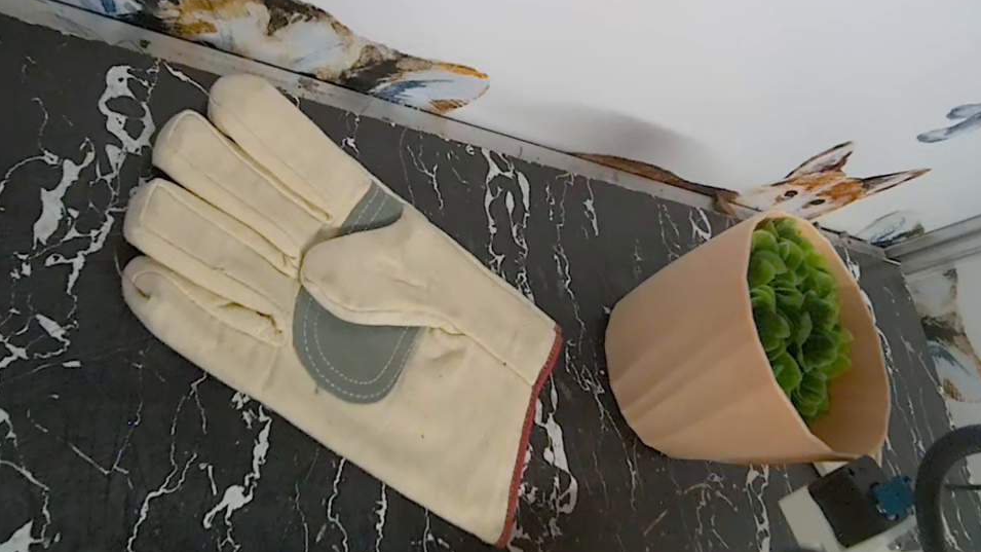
The real-world width of the cream work glove is close to 12.6cm.
The distance of the cream work glove at (292, 279) from the peach plant pot at (703, 403) is about 23.2cm.
Along the camera's viewing axis, the cream work glove is 34.0cm out.
The longest side of the cream work glove is approximately 24.2cm.
